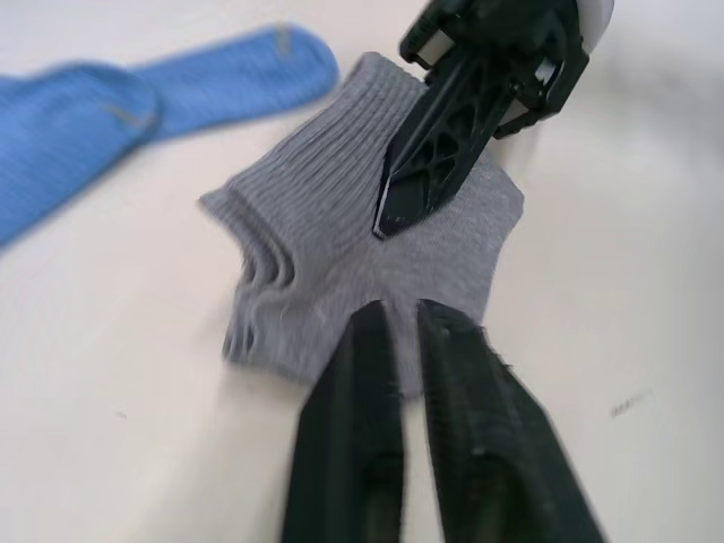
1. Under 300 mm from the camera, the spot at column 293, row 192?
yep
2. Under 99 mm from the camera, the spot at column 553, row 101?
nope
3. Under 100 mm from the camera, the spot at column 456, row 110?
nope
